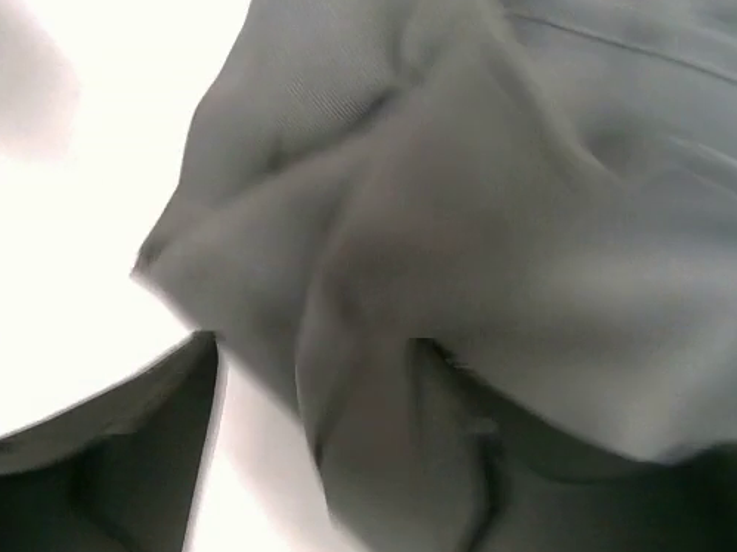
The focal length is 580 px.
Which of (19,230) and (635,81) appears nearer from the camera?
(635,81)

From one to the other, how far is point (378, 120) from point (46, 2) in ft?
0.414

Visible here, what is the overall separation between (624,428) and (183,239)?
13.6cm

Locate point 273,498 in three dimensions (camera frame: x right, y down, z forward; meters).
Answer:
(-0.039, 0.092, 0.235)

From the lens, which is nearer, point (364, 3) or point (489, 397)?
point (489, 397)

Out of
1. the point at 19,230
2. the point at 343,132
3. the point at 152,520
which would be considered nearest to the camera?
the point at 152,520

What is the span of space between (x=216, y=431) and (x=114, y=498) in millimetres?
157

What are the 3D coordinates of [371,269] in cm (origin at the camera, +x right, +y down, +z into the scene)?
(0.1, -0.2, 15.5)

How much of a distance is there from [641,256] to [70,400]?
22.7 cm

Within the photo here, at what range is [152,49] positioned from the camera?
0.606 feet

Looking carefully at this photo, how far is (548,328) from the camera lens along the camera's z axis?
0.486 feet

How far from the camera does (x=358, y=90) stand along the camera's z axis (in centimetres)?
15.0

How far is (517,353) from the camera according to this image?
15.2 cm

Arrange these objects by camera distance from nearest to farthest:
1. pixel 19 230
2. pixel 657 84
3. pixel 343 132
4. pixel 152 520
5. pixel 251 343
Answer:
pixel 152 520 < pixel 657 84 < pixel 343 132 < pixel 251 343 < pixel 19 230

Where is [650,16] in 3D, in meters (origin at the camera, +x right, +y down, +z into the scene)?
(0.062, -0.057, 0.130)

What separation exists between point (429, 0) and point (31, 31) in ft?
0.459

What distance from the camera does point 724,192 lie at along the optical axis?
0.441 feet

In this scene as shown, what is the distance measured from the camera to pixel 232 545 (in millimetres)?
250

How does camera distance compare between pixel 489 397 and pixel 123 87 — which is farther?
pixel 123 87

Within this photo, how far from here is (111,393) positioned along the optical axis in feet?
0.327

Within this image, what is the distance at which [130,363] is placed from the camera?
0.228 meters

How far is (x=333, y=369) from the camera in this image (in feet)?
0.541

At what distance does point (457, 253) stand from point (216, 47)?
102 millimetres
